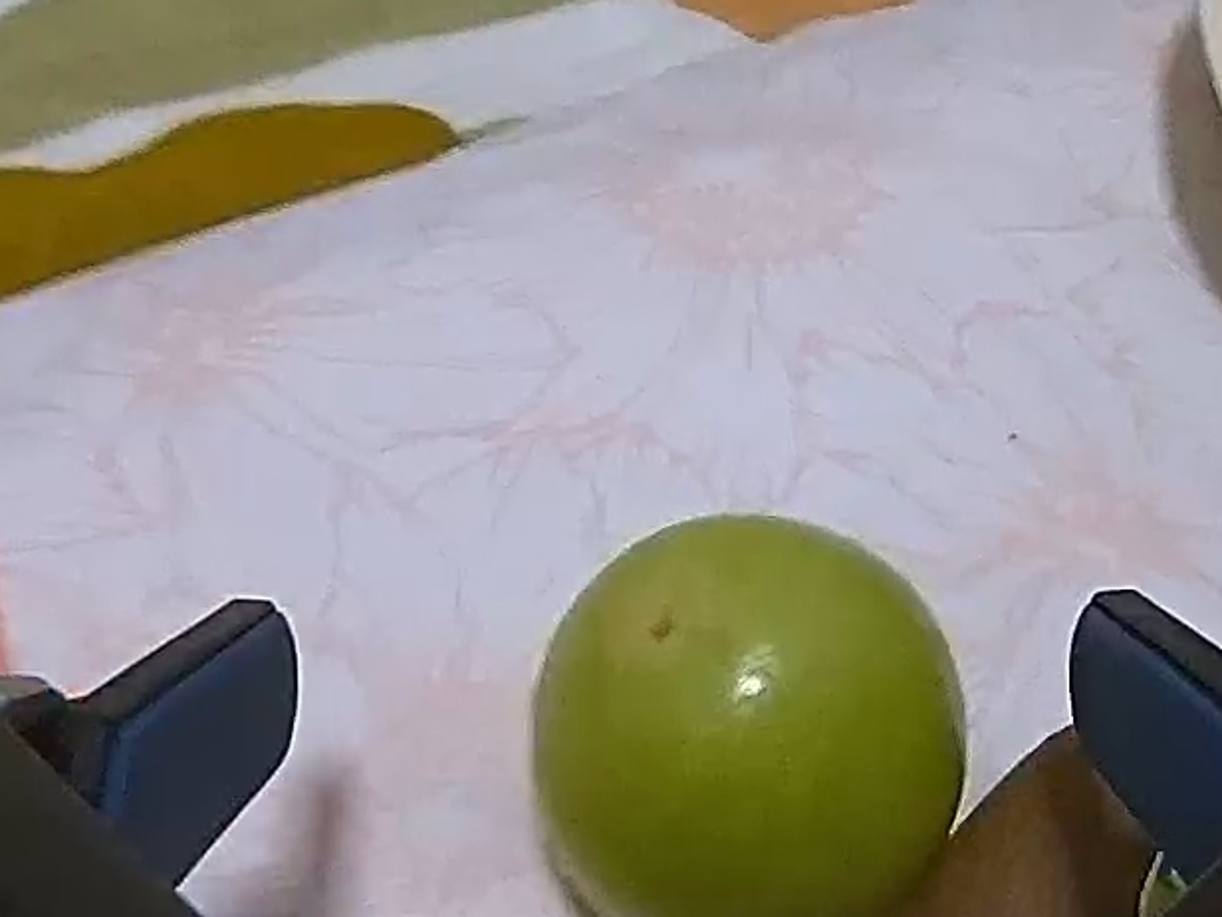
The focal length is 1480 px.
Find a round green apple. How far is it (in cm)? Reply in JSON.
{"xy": [746, 739], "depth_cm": 15.1}
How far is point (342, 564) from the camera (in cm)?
20.9
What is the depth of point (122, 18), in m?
0.528
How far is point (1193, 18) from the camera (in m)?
0.312
